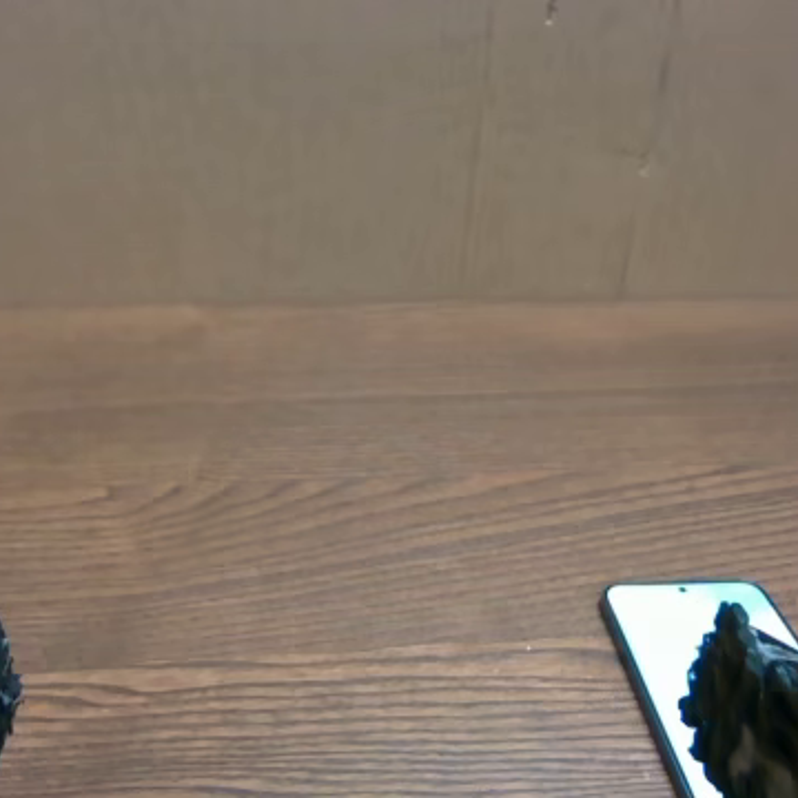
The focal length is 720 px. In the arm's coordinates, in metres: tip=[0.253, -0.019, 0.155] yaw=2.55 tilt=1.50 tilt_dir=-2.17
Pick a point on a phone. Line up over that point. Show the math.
Phone: at (659, 617)
Where the gripper would land: below the picture
Offset right in the picture ≈ 0.135 m
Offset up in the picture ≈ 0.158 m
Picture right, in the arm's axes = (cos(yaw), sin(yaw)) = (cos(2.55), sin(2.55)) = (-0.830, 0.558)
Picture up, in the arm's axes = (-sin(yaw), cos(yaw)) = (-0.558, -0.830)
Move = offset right * picture right + offset up * picture up = 0.135 * (-0.830, 0.558) + 0.158 * (-0.558, -0.830) = (-0.200, -0.056) m
Goal = tip + move = (0.253, -0.019) + (-0.200, -0.056) = (0.053, -0.075) m
Length of the move = sqrt((-0.200)^2 + (-0.056)^2) = 0.208 m
Lined up before the move (within 0.02 m)? 0.208 >= 0.02, so no
